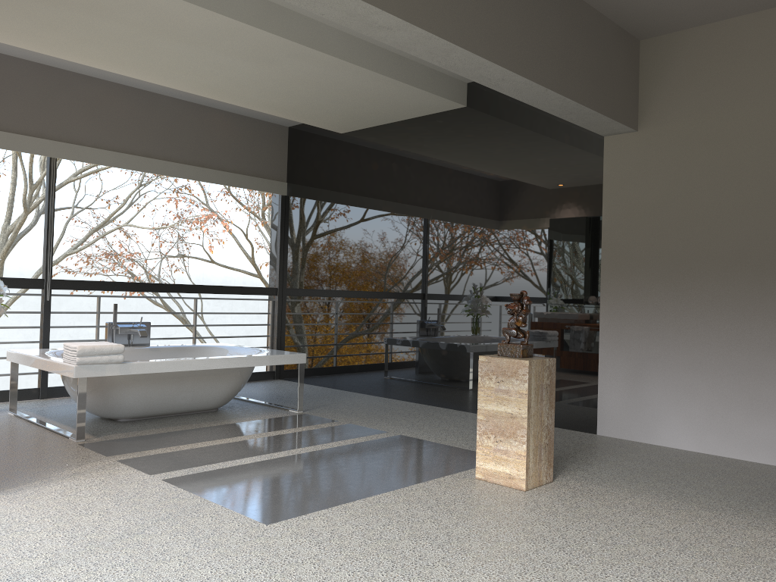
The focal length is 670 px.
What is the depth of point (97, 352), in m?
4.537
